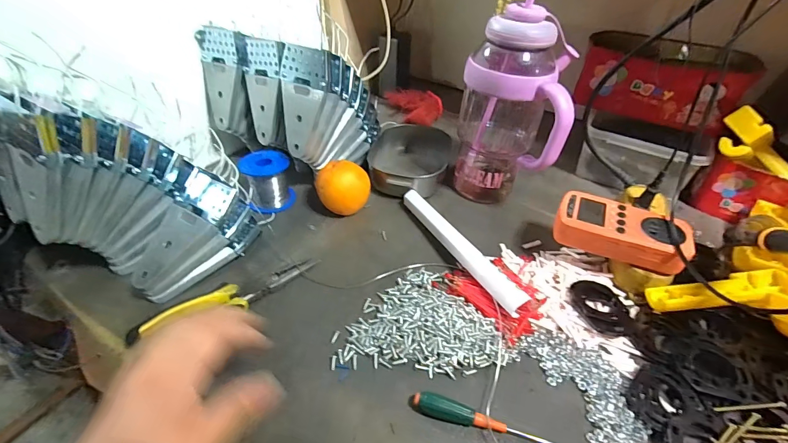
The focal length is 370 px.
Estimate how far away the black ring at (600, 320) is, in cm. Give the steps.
Opposite edges: (577, 281), (624, 335)
True size ≈ 7.4 cm
Apparent size = sqrt((624 - 577)^2 + (335 - 281)^2) = 72 px
Depth = focal length * true size / apparent size = 370 * 7.4 / 72 = 38.0 cm
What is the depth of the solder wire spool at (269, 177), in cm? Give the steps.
Opposite edges: (265, 149), (265, 213)
True size ≈ 9.0 cm
Apparent size = 213 - 149 = 64 px
Depth = focal length * true size / apparent size = 370 * 9.0 / 64 = 52.0 cm
